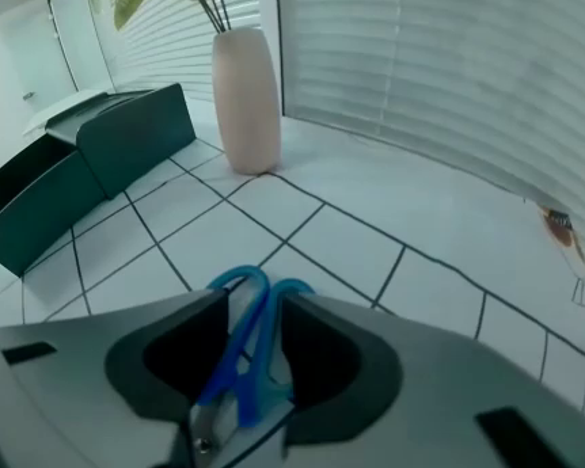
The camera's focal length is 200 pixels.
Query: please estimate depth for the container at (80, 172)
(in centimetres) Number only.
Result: 12.4
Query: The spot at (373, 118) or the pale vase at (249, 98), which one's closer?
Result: pale vase at (249, 98)
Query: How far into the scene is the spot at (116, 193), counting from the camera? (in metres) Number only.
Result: 0.166
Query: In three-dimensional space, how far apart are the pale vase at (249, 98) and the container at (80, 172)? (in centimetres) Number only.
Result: 17.4
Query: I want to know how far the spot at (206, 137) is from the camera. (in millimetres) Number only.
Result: 246
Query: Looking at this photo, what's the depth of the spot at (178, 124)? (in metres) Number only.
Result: 0.202
